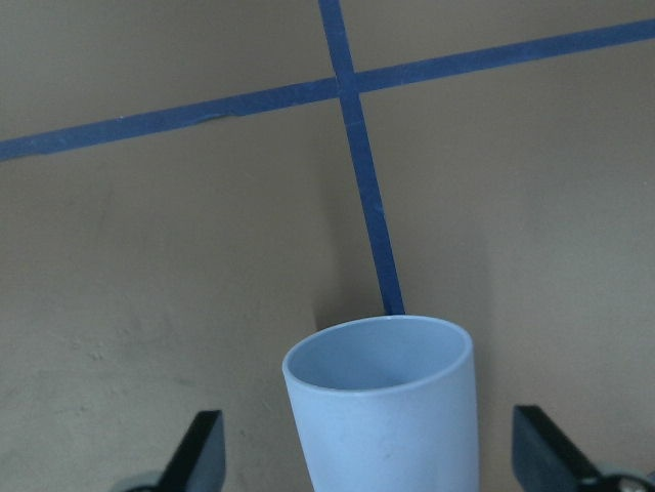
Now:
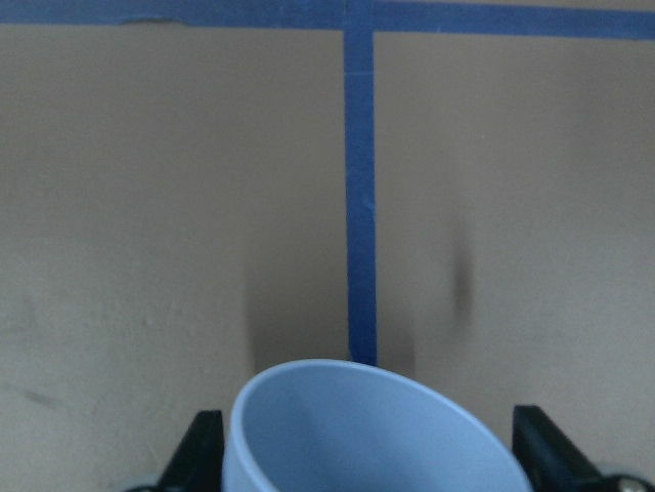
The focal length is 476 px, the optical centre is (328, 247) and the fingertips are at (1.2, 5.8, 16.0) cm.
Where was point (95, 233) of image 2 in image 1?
[201, 264]
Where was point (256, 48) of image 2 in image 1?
[284, 121]
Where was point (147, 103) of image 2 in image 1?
[221, 172]
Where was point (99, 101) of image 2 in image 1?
[190, 178]
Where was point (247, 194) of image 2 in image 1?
[295, 218]
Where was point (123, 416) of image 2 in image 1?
[241, 384]
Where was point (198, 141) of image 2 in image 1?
[257, 190]
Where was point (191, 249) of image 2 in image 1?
[266, 262]
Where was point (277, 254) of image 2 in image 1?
[323, 254]
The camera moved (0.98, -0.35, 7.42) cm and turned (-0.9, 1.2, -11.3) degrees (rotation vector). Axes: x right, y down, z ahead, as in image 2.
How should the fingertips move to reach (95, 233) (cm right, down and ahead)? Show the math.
Same point in image 1: (201, 264)
Lens distortion: small
Without the rotation = (201, 264) rotated by (0.9, -1.2, 11.3) degrees = (190, 230)
Parallax in x = 190 - 95 = 95 px
Pixels from centre = 190 - 328 = -138 px
Depth = (focal length × move right - pixels from centre × move ahead) / parallax = (476 × 0.98 - (-138) × 7.42) / 95 = (466.48 - (-1023.96)) / 95 = 1490.44 / 95 = 15.7 cm
Right of the camera = (x - centre x) × depth / focal length = (95 - 328) × 15.7 / 476 = -7.7 cm
Down from the camera = (y - centre y) × depth / focal length = (233 - 247) × 15.7 / 476 = -0.5 cm
Offset = (right, down, depth) - fingertips = (-7.7, -0.5, 15.7) - (1.2, 5.8, 16.0) = (-8.9, -6.3, -0.3) cm
Would closing now pinch that exact spot? no
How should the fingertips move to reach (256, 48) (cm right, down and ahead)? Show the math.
Same point in image 1: (284, 121)
Lens distortion: small
Without the rotation = (284, 121) rotated by (0.9, -1.2, 11.3) degrees = (300, 106)
Parallax in y = 106 - 48 = 58 px
Pixels from centre = 106 - 247 = -141 px
Depth = (focal length × move down - pixels from centre × move ahead) / parallax = (476 × (-0.35) - (-141) × 7.42) / 58 = (-166.6 - (-1046.22)) / 58 = 879.62 / 58 = 15.2 cm
Right of the camera = (x - centre x) × depth / focal length = (256 - 328) × 15.2 / 476 = -2.3 cm
Down from the camera = (y - centre y) × depth / focal length = (48 - 247) × 15.2 / 476 = -6.4 cm
Offset = (right, down, depth) - fingertips = (-2.3, -6.4, 15.2) - (1.2, 5.8, 16.0) = (-3.5, -12.2, -0.8) cm
Would closing now pinch that exact spot? no
